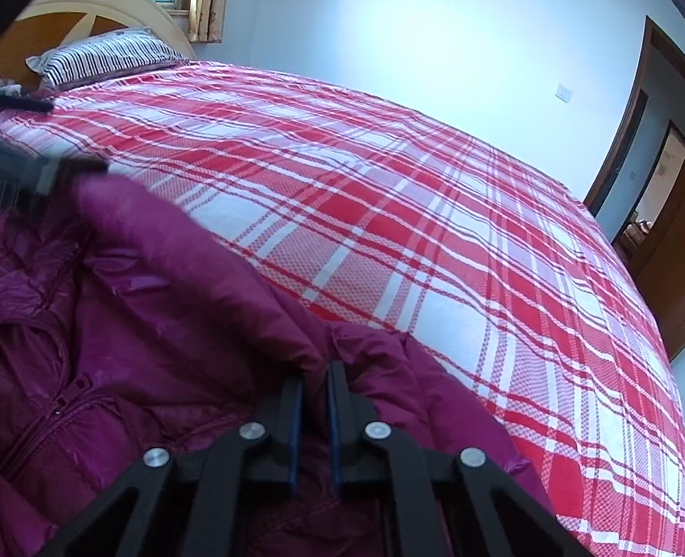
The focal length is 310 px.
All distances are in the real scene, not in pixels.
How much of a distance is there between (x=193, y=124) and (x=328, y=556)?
1.475 feet

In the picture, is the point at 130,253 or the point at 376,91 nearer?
the point at 130,253

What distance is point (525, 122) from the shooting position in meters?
1.45

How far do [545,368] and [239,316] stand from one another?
0.621 ft

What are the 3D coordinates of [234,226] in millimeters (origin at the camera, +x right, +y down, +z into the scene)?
(-69, -34, 189)

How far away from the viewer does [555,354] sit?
18.0 centimetres

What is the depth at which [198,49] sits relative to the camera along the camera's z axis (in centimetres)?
124.8

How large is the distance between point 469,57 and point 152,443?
2.04 m

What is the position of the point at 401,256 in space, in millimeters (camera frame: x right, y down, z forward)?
(40, -15, 209)

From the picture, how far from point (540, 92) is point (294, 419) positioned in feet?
6.77

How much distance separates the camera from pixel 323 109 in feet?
1.73

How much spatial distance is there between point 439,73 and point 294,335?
6.402 feet

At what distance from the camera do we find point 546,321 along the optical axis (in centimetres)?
20.6

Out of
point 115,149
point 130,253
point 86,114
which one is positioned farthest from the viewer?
point 86,114

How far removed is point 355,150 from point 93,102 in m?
0.55

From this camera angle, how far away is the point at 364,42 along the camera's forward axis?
4.914ft

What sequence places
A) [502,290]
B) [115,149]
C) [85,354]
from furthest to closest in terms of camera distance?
[115,149], [502,290], [85,354]

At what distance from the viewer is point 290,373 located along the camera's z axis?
104 millimetres

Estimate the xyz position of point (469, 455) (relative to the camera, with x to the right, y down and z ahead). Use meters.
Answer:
(0.033, 0.044, 0.065)

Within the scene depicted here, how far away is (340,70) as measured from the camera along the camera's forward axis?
1.65 m

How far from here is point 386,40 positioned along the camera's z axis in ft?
4.77

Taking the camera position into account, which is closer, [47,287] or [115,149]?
[47,287]

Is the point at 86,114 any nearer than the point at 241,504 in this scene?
No
